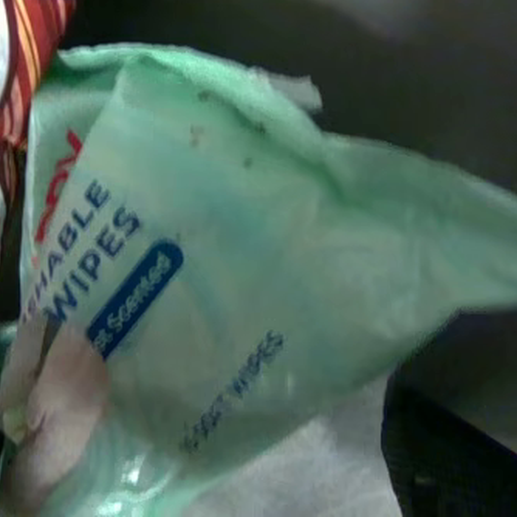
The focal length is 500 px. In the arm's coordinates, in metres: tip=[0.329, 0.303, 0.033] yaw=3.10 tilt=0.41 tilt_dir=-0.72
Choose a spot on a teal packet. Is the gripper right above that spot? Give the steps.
Teal packet: pixel (259, 248)
Going straight down, the gripper lands at: (188, 417)
Error right in the picture ≈ 0.015 m
Error up in the picture ≈ 0.038 m
Picture right, in the arm's axes = (cos(yaw), sin(yaw)) = (cos(3.10), sin(3.10)) = (-0.999, 0.042)
Picture up, in the arm's axes = (-sin(yaw), cos(yaw)) = (-0.042, -0.999)
Move = error right × picture right + error up × picture up = 0.015 × (-0.999, 0.042) + 0.038 × (-0.042, -0.999) = (-0.017, -0.037) m
New position = tip + move = (0.329, 0.303) + (-0.017, -0.037) = (0.312, 0.266) m
Length of the move = √((-0.017)² + (-0.037)²) = 0.041 m
Lined up (within 0.02 m)? 0.041 ≥ 0.02, so no
